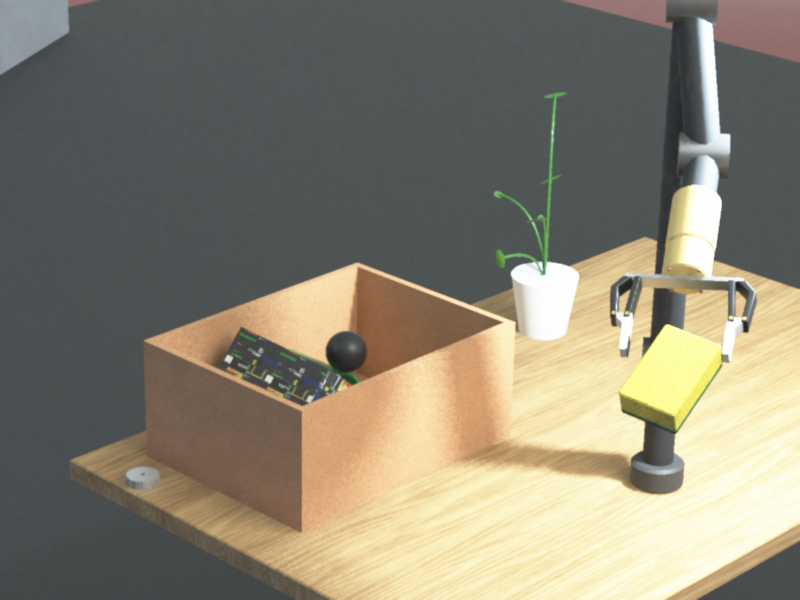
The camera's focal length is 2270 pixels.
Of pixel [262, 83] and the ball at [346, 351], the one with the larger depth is pixel [262, 83].
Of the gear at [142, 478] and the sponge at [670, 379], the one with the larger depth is the gear.
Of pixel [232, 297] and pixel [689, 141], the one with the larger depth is pixel [232, 297].
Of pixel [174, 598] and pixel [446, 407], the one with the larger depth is pixel [174, 598].
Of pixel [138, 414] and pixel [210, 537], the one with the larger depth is pixel [138, 414].
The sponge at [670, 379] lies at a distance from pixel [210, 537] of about sixty-nine centimetres.
